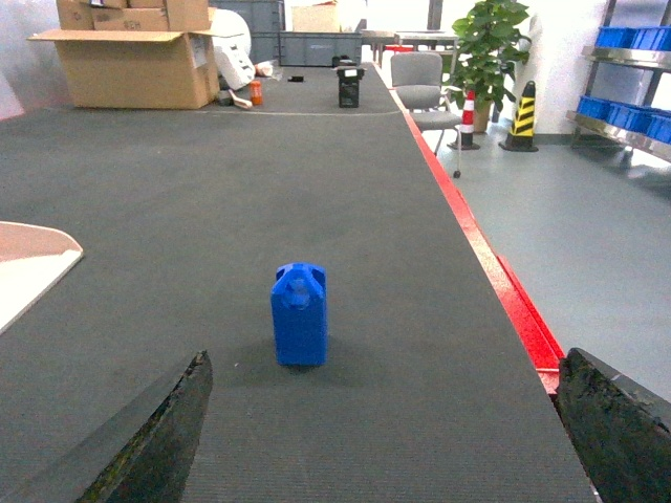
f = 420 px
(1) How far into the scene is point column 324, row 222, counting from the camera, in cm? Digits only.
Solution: 68.5
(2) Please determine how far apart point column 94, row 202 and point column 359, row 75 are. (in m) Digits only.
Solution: 1.033
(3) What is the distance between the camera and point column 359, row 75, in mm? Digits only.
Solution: 1472
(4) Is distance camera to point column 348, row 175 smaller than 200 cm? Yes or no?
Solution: yes
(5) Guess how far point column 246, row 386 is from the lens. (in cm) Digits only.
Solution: 37.3
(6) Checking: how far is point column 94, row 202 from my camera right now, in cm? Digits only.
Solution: 75.2
